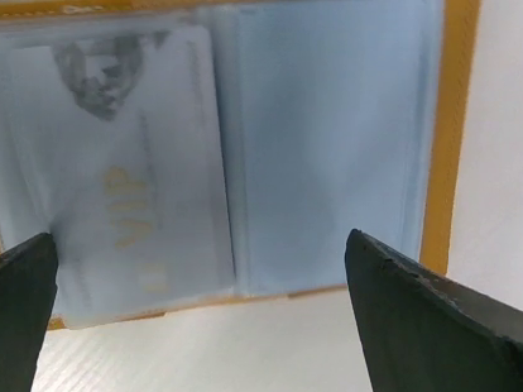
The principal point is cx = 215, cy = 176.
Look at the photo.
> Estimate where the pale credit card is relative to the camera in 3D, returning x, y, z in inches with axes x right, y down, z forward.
[-1.1, -0.7, 5.5]
